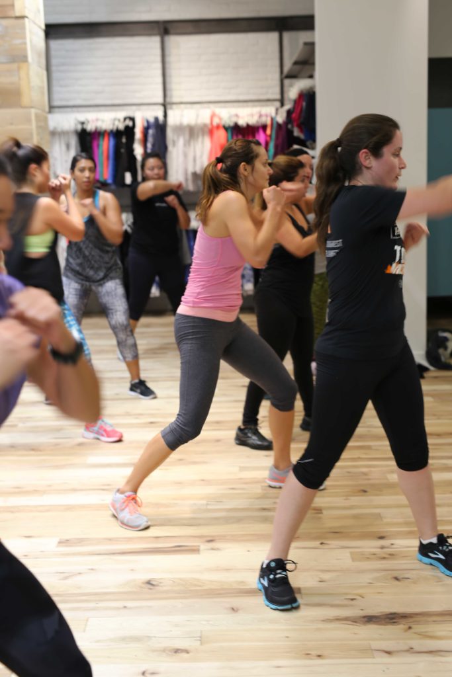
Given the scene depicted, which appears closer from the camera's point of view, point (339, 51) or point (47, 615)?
point (47, 615)

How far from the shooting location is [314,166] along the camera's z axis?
18.7 ft

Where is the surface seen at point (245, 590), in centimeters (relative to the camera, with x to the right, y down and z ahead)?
(7, 84, 252)

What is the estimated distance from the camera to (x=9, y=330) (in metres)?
1.03

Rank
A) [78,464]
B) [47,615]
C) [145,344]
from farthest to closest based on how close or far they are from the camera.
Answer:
1. [145,344]
2. [78,464]
3. [47,615]

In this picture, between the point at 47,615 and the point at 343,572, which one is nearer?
the point at 47,615

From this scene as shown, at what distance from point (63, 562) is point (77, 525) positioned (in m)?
0.33

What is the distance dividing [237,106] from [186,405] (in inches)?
262

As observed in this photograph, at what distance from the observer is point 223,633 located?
227cm

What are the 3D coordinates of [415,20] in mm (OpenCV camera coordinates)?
(1324, -2216, 5270)

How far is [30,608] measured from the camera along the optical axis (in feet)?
4.15

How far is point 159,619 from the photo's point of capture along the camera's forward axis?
2.36m

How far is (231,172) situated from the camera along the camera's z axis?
285 centimetres

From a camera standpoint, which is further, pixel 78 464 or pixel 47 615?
pixel 78 464

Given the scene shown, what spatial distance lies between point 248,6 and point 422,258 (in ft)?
14.8

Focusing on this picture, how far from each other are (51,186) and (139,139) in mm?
4389

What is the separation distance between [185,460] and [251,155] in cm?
166

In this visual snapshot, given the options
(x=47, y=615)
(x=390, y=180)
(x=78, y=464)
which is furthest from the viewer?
(x=78, y=464)

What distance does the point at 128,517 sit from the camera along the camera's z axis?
3.02 metres

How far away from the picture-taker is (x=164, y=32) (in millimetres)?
8570

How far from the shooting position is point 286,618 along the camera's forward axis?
2.35 meters

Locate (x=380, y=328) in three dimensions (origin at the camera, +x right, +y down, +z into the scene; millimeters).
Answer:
(457, -30, 2240)

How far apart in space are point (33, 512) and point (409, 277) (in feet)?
11.3
